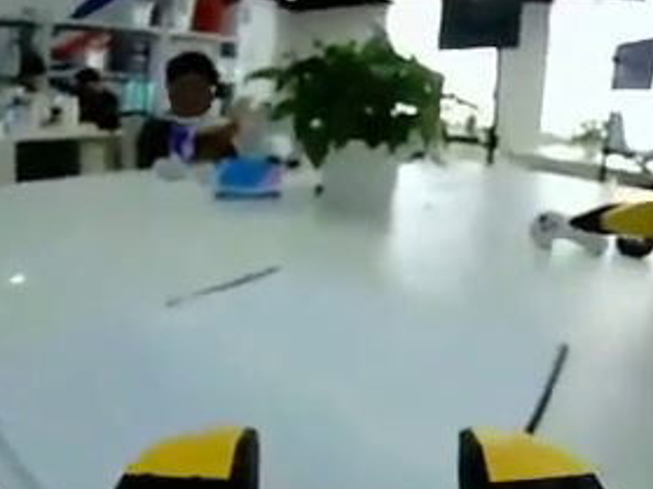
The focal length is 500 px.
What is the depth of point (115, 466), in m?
0.210
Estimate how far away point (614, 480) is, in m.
0.223
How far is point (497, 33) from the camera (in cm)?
202.3
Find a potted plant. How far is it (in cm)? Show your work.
Location: (361, 104)
Edges: (302, 151), (434, 71)
Size in pixels = sqrt((434 - 302)^2 + (151 - 71)^2) = 154 px
Actual size: about 25.6 cm
Depth = focal length * actual size / size in pixels = 500 * 25.6 / 154 = 83.1 cm
